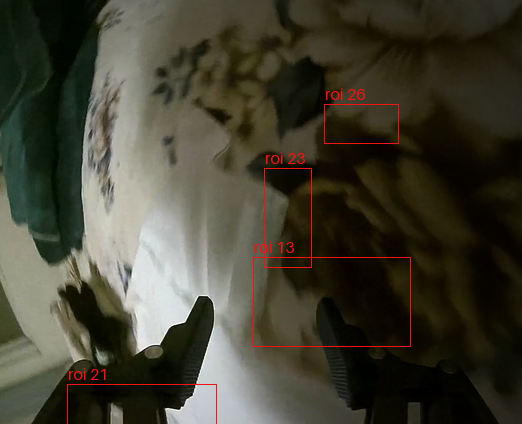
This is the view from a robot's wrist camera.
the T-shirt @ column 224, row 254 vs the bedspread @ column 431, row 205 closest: The bedspread
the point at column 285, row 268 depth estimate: 145 millimetres
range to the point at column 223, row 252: 174 millimetres
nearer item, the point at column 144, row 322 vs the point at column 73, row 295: The point at column 144, row 322
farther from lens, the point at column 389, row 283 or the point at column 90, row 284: The point at column 90, row 284
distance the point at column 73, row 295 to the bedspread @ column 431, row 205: 609 millimetres
